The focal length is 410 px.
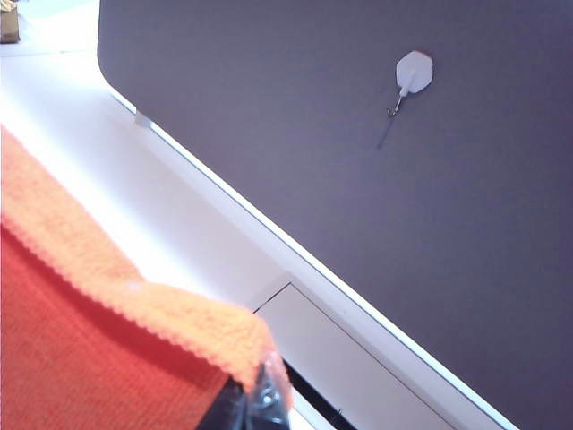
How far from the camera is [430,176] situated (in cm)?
36.4

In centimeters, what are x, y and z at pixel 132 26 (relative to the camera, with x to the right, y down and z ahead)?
(-19.8, -23.4, 51.1)

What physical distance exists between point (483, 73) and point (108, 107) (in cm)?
49.8

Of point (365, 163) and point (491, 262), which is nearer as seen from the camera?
point (491, 262)

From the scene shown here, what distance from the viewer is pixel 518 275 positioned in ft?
1.15

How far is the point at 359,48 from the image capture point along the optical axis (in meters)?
0.36

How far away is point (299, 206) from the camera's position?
46.7 cm

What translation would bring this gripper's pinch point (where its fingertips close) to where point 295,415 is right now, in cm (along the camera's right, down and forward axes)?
(1.2, 13.9, 26.1)

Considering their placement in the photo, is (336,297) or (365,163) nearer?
(365,163)

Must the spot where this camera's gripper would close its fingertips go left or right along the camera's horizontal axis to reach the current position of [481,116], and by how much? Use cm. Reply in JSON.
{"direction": "right", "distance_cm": 15.8}

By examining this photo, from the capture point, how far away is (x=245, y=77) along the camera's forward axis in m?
0.44

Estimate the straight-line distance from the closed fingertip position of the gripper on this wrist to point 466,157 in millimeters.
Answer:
300

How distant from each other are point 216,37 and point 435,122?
0.831ft

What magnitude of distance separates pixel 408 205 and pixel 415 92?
0.10m

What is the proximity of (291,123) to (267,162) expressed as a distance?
61mm

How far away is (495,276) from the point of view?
0.36m

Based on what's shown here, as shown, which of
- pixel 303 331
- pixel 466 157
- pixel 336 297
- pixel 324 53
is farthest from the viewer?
pixel 336 297

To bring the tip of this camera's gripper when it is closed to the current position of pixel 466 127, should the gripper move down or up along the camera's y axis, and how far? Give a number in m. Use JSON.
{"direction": "up", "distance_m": 0.107}

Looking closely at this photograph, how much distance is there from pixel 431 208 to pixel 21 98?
527mm

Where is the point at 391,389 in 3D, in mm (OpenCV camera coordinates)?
(101, 177, 412)

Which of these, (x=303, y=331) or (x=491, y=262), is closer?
(x=491, y=262)

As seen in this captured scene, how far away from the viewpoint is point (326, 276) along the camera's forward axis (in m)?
0.49

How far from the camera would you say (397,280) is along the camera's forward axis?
42.6 centimetres

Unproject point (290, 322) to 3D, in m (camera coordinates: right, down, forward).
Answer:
(-0.001, 0.114, 0.428)

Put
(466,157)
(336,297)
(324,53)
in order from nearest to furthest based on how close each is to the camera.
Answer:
(466,157)
(324,53)
(336,297)

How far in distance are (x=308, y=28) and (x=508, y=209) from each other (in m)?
0.24

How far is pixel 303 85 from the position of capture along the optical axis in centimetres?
40.4
